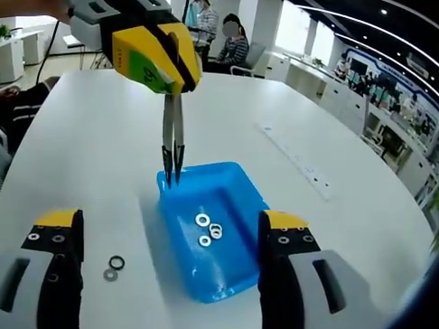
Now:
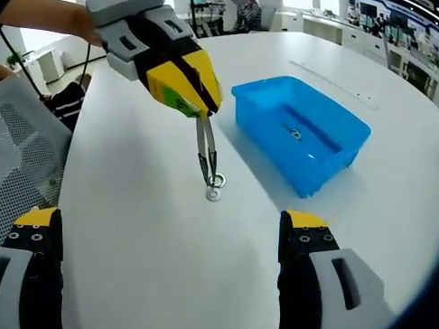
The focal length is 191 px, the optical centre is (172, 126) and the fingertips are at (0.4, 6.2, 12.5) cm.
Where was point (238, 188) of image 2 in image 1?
[136, 278]
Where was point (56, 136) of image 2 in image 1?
out of view
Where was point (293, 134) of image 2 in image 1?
[212, 231]
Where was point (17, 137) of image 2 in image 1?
out of view
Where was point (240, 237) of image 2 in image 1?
out of view
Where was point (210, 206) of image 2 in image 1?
[106, 285]
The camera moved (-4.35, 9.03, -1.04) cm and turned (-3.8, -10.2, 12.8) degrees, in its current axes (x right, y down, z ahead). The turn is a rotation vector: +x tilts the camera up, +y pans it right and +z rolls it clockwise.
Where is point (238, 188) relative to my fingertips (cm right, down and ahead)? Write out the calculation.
In image 1: (136, 278)
Lens distortion: too large to triangulate
Estimated depth ≈ 17.9 cm
Right of the camera ≈ 6.7 cm
Down from the camera ≈ 6.3 cm
From the fingertips = (right, down, depth) - fingertips = (6.7, 6.3, 17.9) - (0.4, 6.2, 12.5) = (6.3, 0.1, 5.4) cm
Would the fingertips close on that exact spot? no
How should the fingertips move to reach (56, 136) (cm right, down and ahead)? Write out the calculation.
In image 1: out of view, so can't triangulate
Estimated depth ≈ 28.7 cm
Right of the camera ≈ -20.2 cm
Down from the camera ≈ 1.6 cm
From the fingertips = (right, down, depth) - fingertips = (-20.2, 1.6, 28.7) - (0.4, 6.2, 12.5) = (-20.6, -4.6, 16.2) cm
Would the fingertips close on that exact spot? no
